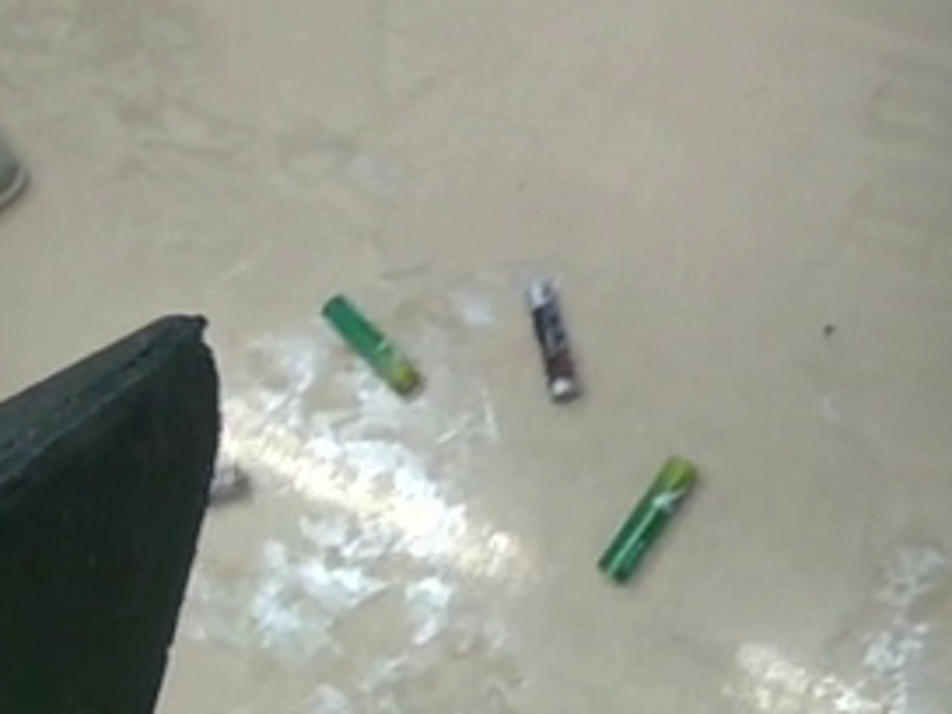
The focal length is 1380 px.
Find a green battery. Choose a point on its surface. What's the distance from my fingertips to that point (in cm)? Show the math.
Where the fingertips would meet: at (609, 344), depth ≈ 14.9 cm
Green battery: at (677, 474), depth ≈ 44.2 cm
Forward = object depth - fingertip depth = 44.2 - 14.9 = 29.3 cm
Right of the fingertips ≈ 1.9 cm
Down from the fingertips ≈ 7.7 cm
Straight-line distance = √(forward² + right² + down²) = √(29.3² + 1.9² + 7.7²) = 30.4 cm
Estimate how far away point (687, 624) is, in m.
0.427
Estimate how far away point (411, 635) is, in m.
0.435
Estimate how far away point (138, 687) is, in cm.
12.5
